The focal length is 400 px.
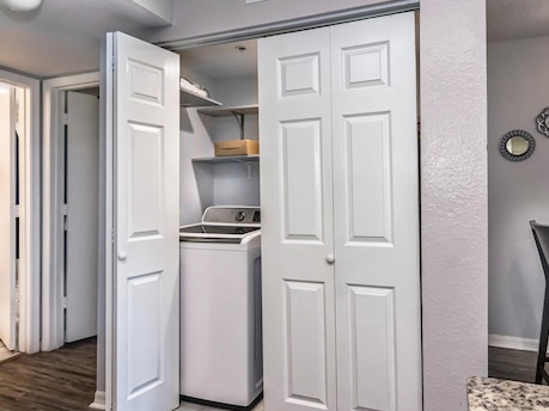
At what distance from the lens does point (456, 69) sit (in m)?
1.68

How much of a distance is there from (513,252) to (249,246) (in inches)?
87.1

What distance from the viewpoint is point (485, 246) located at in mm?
1648

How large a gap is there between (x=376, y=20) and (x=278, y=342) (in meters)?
1.65

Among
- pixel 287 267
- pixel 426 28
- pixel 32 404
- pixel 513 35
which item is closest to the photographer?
pixel 426 28

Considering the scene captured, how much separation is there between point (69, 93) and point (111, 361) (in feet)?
7.70

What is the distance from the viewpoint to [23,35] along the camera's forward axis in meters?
2.42

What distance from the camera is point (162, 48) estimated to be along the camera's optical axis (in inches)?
90.7

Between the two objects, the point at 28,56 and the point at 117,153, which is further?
the point at 28,56

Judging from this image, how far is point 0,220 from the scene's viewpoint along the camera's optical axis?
3342 millimetres

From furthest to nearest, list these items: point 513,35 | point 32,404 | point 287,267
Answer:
point 513,35 → point 32,404 → point 287,267

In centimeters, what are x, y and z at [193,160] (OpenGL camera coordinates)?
(-62, 35, -309)

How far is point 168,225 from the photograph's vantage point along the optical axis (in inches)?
90.2

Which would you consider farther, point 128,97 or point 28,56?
point 28,56

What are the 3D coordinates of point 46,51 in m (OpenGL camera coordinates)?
(-1.51, 1.02, -2.68)

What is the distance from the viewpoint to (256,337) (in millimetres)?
2331

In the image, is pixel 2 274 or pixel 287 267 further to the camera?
pixel 2 274

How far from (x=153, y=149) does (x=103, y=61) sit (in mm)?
628

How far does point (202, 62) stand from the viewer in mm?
2962

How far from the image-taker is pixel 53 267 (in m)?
3.26

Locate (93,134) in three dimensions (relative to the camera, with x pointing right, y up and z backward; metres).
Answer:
(-1.60, 0.63, -3.59)

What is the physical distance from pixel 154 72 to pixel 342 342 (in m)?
1.73

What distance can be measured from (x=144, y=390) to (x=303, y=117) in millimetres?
1652
